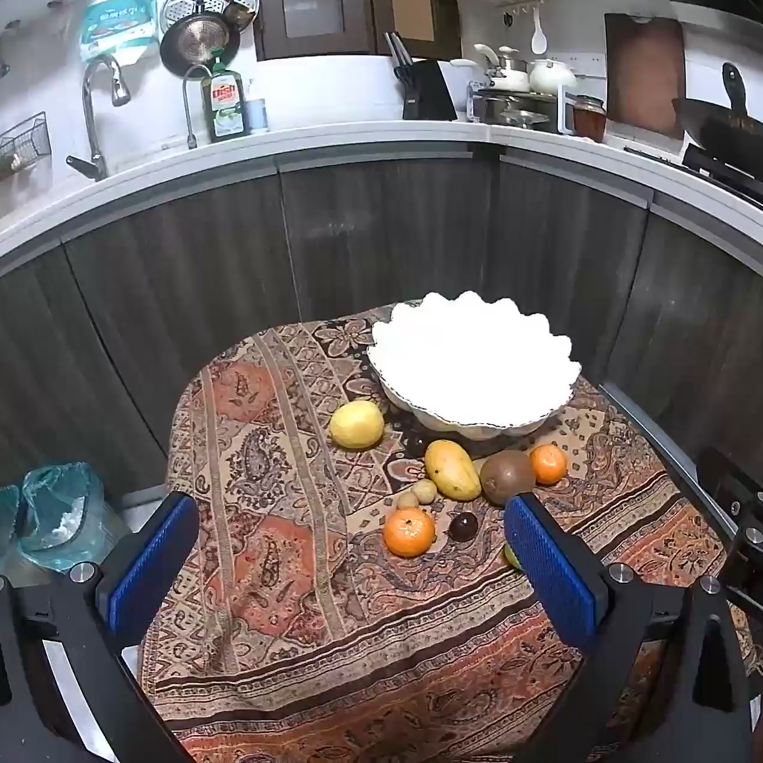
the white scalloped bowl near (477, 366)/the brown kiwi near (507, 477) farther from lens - The white scalloped bowl
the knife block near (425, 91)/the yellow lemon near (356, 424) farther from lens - The knife block
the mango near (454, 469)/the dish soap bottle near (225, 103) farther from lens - The dish soap bottle
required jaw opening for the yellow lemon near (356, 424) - 2.6 inches
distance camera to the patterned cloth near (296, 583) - 12.3 inches
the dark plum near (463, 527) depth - 13.0 inches
